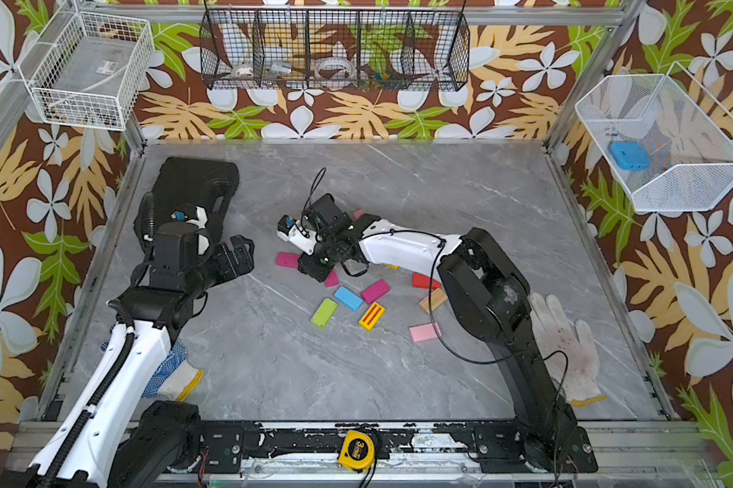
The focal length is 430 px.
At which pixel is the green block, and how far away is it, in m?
(320, 318), 0.902 m
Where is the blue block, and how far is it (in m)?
(352, 300), 0.922 m
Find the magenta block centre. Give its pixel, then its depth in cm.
(376, 290), 94.9 cm
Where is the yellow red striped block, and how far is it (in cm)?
(373, 315), 90.0 cm
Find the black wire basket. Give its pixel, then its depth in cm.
(279, 42), 101.6 cm
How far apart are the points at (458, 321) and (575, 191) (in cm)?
78.3
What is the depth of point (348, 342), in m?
0.881
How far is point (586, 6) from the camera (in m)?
0.954
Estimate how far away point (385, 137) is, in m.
1.266
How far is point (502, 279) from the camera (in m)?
0.584
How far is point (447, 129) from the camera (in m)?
1.231
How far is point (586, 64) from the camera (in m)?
1.067
